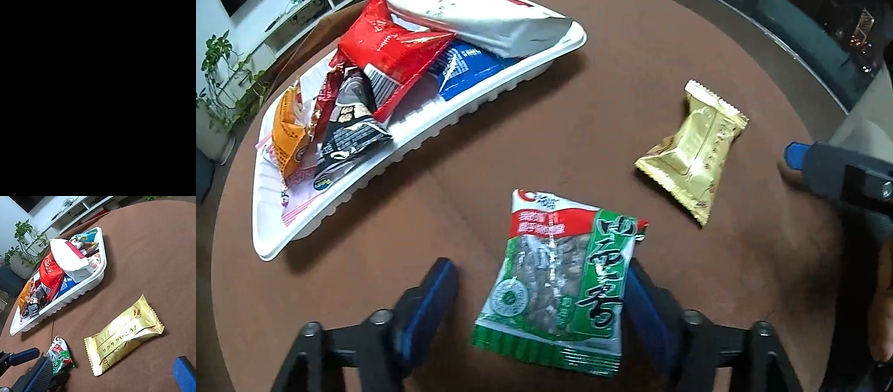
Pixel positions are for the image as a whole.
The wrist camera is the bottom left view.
1. Depth estimate for the gold packet at column 125, row 333, please. I need it in millimetres. Just the number.
161
2. I'm about to grab the gold packet at column 125, row 333. How wide is it? I need it in millimetres. Just the number.
39
